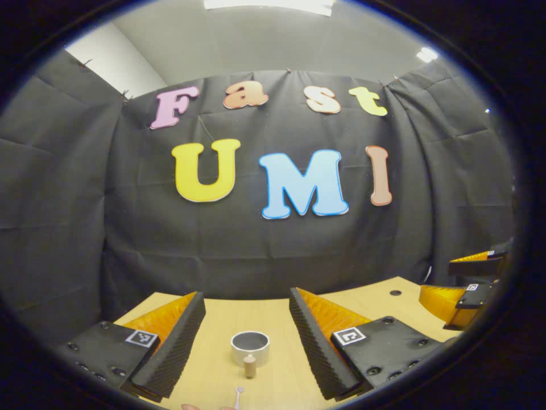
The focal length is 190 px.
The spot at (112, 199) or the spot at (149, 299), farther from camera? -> The spot at (112, 199)
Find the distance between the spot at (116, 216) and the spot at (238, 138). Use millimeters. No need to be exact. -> 710 millimetres
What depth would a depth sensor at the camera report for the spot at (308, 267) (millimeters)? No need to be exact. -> 700 millimetres
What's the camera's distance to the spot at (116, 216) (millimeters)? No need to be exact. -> 628 millimetres
